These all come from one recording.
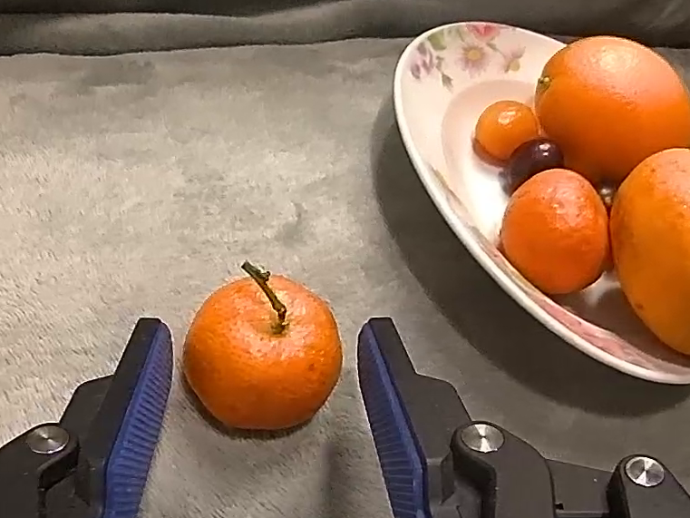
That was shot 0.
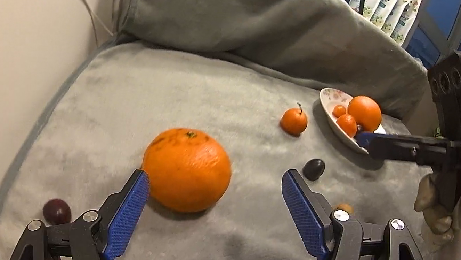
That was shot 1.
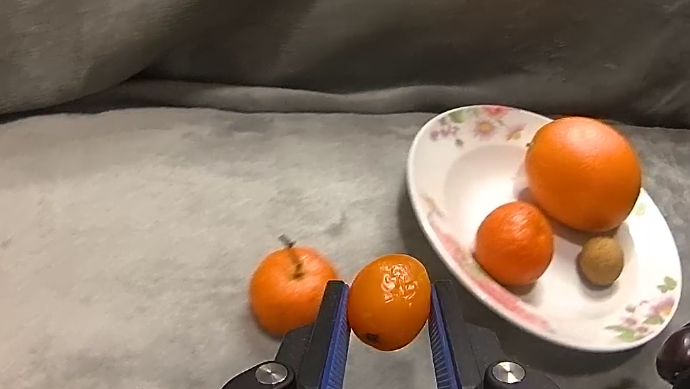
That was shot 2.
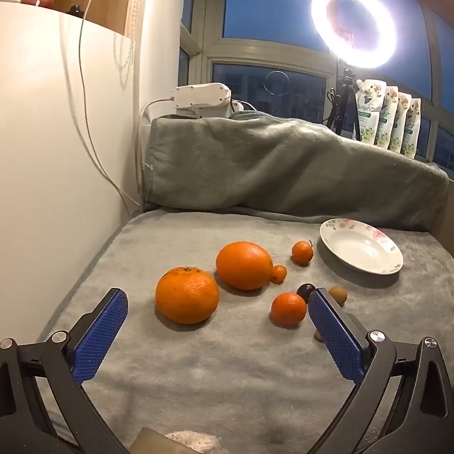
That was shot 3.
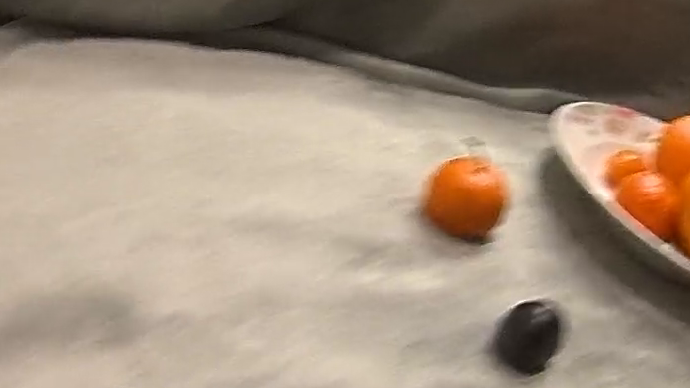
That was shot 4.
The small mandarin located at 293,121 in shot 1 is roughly 3.8 centimeters across.
